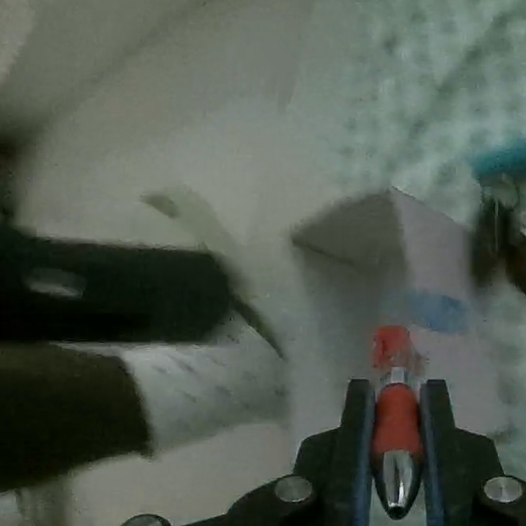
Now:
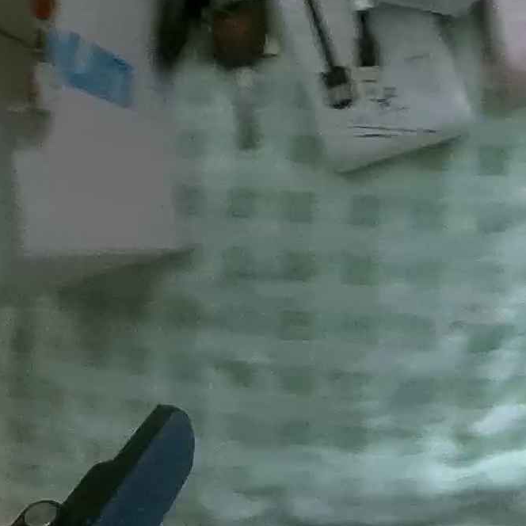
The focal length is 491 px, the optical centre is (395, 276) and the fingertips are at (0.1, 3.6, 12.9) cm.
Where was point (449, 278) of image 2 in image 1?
out of view
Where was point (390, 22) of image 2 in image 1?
out of view
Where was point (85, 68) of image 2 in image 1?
[435, 313]
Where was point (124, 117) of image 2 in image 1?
[465, 343]
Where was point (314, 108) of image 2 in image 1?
out of view
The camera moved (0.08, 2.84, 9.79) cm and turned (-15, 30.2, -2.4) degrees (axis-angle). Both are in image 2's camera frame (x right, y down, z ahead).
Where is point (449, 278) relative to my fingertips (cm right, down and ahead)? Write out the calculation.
Same point in image 1: out of view, so can't triangulate
Depth by eye: about 21.8 cm
Right of the camera = (x - centre x) * depth / focal length = (449 - 395) * 21.8 / 491 = 2.4 cm
Down from the camera = (y - centre y) * depth / focal length = (278 - 276) * 21.8 / 491 = 0.1 cm
Offset = (right, down, depth) - fingertips = (2.4, 0.1, 21.8) - (0.1, 3.6, 12.9) = (2.3, -3.5, 8.9) cm
Would the fingertips close on that exact spot? no
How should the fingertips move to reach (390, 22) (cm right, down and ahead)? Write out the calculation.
Same point in image 1: out of view, so can't triangulate
Depth by eye: about 19.5 cm
Right of the camera: about -0.3 cm
Down from the camera: about -11.2 cm
Offset = (right, down, depth) - fingertips = (-0.3, -11.2, 19.5) - (0.1, 3.6, 12.9) = (-0.4, -14.8, 6.6) cm
Would the fingertips close on that exact spot? no
